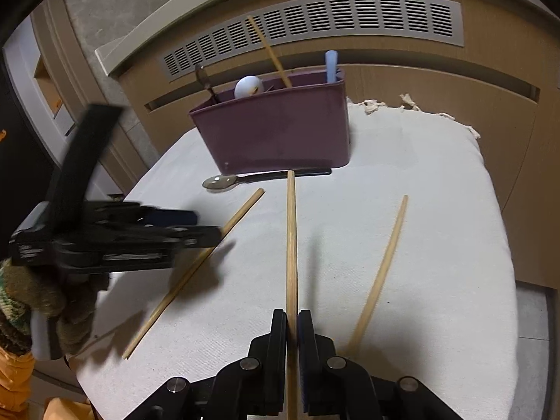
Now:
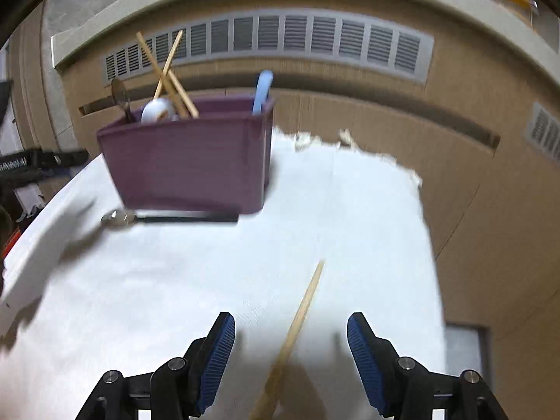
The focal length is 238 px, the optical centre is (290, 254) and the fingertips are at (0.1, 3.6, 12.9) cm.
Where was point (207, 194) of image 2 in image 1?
[300, 153]
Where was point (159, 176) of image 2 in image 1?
[254, 142]
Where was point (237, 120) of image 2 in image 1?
[321, 88]
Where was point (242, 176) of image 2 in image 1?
[330, 135]
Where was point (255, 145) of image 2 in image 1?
[338, 108]
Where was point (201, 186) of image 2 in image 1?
[296, 146]
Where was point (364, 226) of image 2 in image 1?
[437, 174]
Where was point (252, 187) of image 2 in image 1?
[339, 143]
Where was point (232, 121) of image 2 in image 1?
[316, 89]
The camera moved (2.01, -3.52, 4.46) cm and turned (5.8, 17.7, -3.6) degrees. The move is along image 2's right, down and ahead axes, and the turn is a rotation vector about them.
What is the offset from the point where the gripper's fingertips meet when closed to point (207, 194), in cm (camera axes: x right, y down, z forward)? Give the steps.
In image 1: (300, 153)
Lens distortion: too large to triangulate
Depth ≈ 22.5 cm
Right of the camera ≈ -8.4 cm
Down from the camera ≈ -6.2 cm
Offset = (right, down, depth) - fingertips = (-8.4, -6.2, 22.5) - (0.1, 3.6, 12.9) = (-8.5, -9.8, 9.6) cm
Between the fingers? no
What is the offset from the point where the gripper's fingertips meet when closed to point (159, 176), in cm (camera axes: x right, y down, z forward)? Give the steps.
In image 1: (254, 142)
Lens distortion: too large to triangulate
Depth ≈ 20.9 cm
Right of the camera ≈ -13.6 cm
Down from the camera ≈ -8.2 cm
Offset = (right, down, depth) - fingertips = (-13.6, -8.2, 20.9) - (0.1, 3.6, 12.9) = (-13.7, -11.8, 8.0) cm
Between the fingers? no
